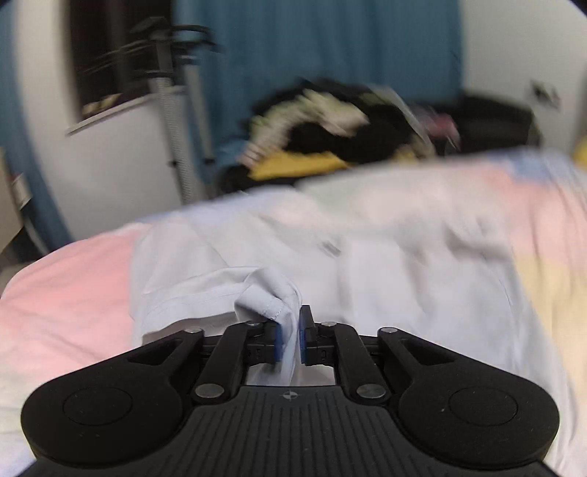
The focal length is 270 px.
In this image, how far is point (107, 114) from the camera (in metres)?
1.058

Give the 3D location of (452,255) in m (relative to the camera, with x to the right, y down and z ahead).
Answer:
(0.184, 0.011, 0.273)

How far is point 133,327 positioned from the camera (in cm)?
23.1

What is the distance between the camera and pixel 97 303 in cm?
26.3

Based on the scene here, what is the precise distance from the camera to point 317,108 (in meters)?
1.004

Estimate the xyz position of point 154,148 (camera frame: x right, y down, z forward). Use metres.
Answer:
(-0.692, -0.499, 1.224)

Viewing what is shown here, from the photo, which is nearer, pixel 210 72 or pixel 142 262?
pixel 142 262

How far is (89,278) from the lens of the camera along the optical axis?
0.294m

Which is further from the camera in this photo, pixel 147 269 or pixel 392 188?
pixel 392 188

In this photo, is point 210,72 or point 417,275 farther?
point 210,72

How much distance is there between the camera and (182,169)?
1.057 meters

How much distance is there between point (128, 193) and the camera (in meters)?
1.300

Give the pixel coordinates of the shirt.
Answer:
(268, 297)

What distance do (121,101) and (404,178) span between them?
142.9 centimetres

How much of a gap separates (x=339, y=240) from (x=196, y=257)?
0.564 ft

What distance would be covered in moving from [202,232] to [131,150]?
1202 millimetres

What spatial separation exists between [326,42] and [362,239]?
1.287 meters

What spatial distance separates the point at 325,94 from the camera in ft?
3.426
